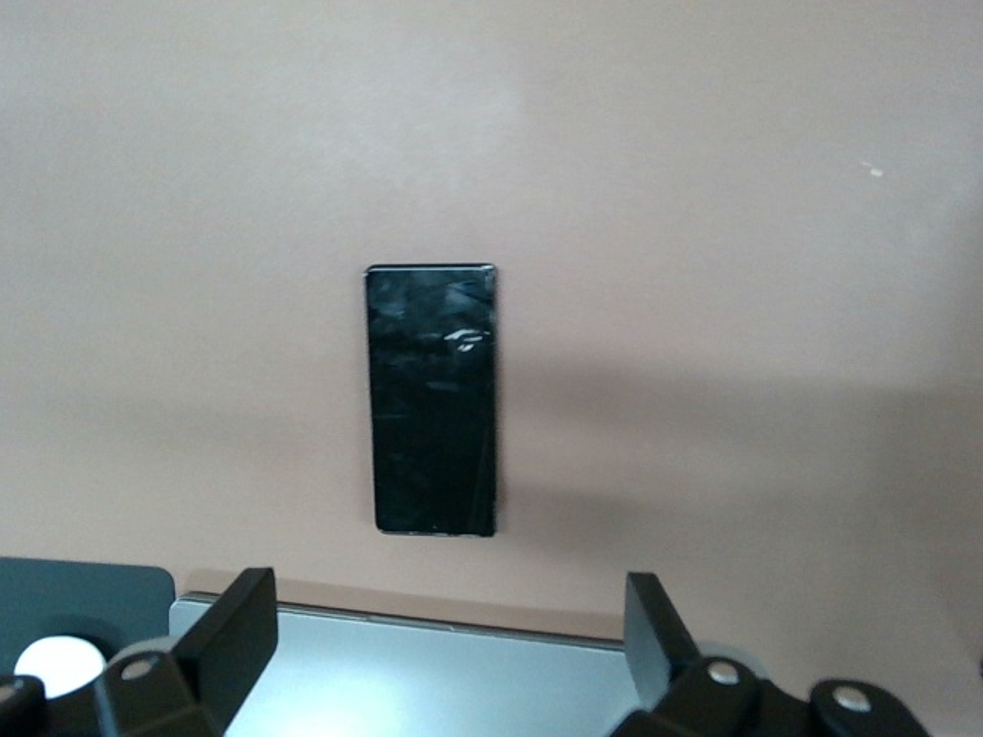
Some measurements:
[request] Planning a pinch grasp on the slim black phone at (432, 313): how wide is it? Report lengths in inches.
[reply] I'd put it at 2.8 in.
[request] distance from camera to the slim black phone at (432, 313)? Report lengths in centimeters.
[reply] Estimated at 33.0 cm.
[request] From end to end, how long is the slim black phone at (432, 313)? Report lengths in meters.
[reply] around 0.157 m
